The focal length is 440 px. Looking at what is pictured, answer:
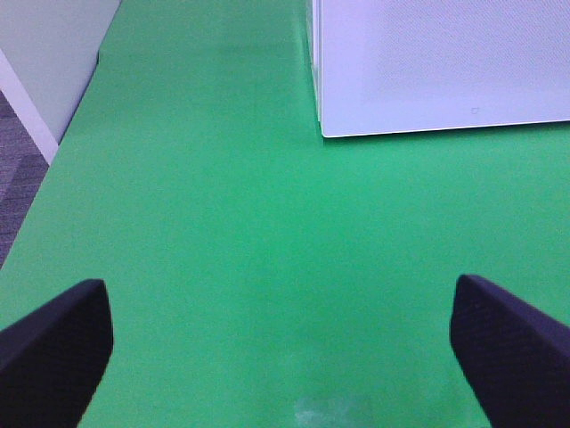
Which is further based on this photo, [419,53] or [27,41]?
[27,41]

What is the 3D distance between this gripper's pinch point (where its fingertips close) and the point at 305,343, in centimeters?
27.3

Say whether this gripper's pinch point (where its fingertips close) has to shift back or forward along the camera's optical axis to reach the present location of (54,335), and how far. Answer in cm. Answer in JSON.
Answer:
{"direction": "back", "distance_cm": 2.8}

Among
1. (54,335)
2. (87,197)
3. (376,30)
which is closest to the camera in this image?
(54,335)

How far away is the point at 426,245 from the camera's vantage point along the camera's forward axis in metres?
0.432

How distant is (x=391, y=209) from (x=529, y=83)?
0.204 meters

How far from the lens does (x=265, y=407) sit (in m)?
0.344

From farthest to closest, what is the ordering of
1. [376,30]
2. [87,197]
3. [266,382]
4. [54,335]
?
[87,197] > [376,30] > [266,382] > [54,335]

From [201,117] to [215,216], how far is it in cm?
17.8

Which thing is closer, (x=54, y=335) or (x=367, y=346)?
(x=54, y=335)

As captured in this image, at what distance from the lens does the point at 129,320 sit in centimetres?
40.3

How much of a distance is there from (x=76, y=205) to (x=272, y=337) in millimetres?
280

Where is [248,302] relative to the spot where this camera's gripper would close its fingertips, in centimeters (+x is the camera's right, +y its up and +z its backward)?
(-3.2, -6.8, -28.5)

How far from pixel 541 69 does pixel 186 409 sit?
473 mm

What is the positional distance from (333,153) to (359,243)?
133 mm

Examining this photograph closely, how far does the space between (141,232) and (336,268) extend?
0.690 ft

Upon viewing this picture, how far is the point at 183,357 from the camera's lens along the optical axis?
0.376m

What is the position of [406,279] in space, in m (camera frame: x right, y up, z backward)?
(0.114, -0.079, -0.409)

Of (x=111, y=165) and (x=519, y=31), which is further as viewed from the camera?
(x=111, y=165)

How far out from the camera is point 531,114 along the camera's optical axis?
20.08 inches

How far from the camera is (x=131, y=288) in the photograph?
16.74 inches

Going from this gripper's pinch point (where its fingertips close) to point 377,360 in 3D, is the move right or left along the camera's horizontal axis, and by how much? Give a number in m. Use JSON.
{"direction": "right", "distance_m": 0.077}

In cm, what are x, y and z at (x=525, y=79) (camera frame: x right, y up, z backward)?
(25.8, 12.3, -47.5)

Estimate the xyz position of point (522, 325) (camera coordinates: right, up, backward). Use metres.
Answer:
(0.049, -0.027, -0.092)

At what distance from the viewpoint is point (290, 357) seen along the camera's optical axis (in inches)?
14.53

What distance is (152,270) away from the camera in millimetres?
437

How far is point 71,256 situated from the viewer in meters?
0.456
